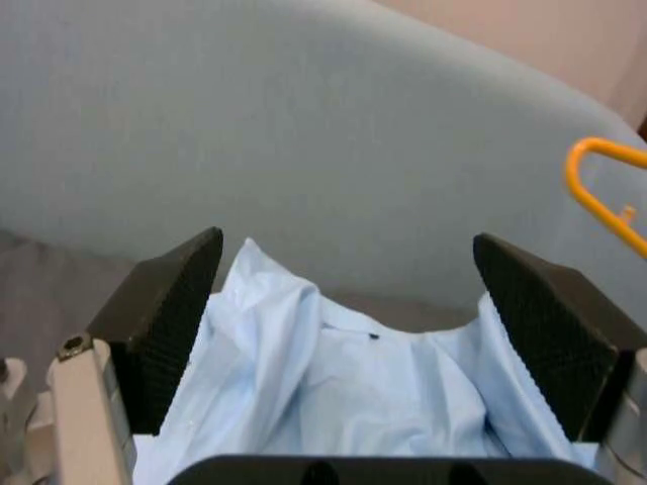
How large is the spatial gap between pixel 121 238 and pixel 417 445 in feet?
1.564

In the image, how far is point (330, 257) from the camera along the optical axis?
1.958 feet

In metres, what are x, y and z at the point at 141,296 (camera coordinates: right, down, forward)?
(-0.047, 0.010, 0.085)

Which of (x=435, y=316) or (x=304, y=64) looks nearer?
(x=304, y=64)

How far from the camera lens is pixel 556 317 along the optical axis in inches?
3.46

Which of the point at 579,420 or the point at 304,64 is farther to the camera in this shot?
the point at 304,64

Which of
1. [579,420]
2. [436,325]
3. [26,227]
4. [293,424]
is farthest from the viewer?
[436,325]

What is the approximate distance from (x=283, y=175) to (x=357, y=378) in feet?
0.867

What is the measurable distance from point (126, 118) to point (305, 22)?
274 millimetres

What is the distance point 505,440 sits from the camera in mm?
364

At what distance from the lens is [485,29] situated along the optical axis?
0.662 meters

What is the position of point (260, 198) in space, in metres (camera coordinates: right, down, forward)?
(-0.098, -0.056, 0.535)

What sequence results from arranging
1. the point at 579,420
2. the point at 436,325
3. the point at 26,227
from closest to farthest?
the point at 579,420
the point at 26,227
the point at 436,325

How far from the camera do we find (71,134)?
0.454 m

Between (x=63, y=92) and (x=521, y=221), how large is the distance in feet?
2.587

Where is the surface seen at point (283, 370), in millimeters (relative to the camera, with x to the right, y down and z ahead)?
(-32, 83, 289)

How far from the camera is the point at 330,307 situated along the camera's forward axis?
47.3 cm

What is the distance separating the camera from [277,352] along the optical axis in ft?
0.934

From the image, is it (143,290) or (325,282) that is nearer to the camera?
(143,290)

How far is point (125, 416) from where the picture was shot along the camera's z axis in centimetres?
7.5

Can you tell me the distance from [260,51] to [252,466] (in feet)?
1.593

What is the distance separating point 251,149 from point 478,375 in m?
0.390

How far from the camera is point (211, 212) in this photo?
1.730 ft
